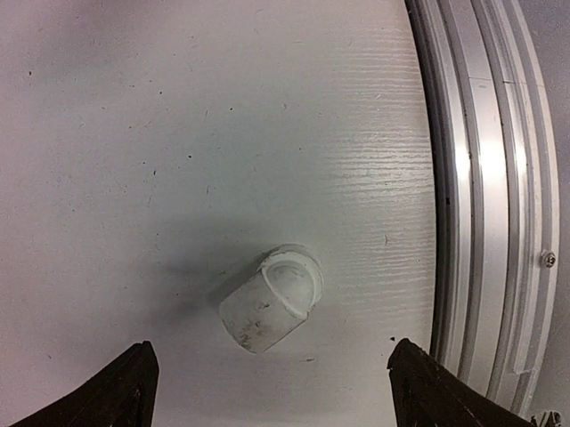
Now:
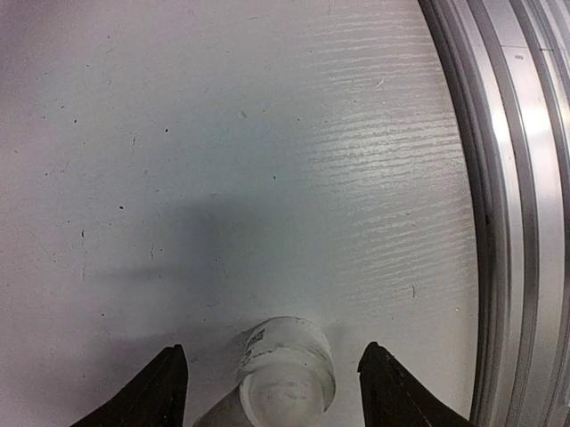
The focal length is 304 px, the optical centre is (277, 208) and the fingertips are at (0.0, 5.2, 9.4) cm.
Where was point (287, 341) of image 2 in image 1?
[295, 250]
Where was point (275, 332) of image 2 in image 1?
[287, 247]
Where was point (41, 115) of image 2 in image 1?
[130, 84]
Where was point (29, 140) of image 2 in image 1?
[118, 101]
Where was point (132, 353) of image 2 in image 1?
[175, 266]
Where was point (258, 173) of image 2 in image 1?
[290, 144]
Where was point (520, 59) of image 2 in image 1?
[483, 88]
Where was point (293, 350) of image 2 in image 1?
[298, 254]
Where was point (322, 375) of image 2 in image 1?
[315, 274]
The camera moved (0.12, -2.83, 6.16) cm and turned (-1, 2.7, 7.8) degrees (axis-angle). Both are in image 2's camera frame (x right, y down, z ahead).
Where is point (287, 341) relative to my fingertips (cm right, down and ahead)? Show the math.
In image 1: (295, 250)
Lens distortion: too large to triangulate
Depth by eye ≈ 10.5 cm
Right of the camera ≈ 0.4 cm
Down from the camera ≈ 5.0 cm
Offset = (right, down, depth) − fingertips = (0.4, 5.0, 10.5) − (0.0, 5.2, 9.4) = (0.4, -0.2, 1.1) cm
Between the fingers? maybe
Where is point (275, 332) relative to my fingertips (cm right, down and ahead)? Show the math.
In image 1: (287, 247)
Lens distortion: small
Without the rotation = (287, 247) rotated by (1, -2.7, -7.8) degrees = (278, 241)
Disparity in y = 241 − 332 = -91 px
Pixels from centre = 241 − 208 = 33 px
Depth = (focal length × move down − pixels from centre × move ahead) ÷ disparity = (304 × (-2.83) − 33 × 6.16) ÷ (-91) = (-860.32 − 203.28) ÷ (-91) = -1063.6 ÷ (-91) = 11.7 cm
Right of the camera ≈ -0.1 cm
Down from the camera ≈ 5.0 cm
Offset = (right, down, depth) − fingertips = (-0.1, 5.0, 11.7) − (0.0, 5.2, 9.4) = (-0.1, -0.2, 2.3) cm
Between the fingers? no
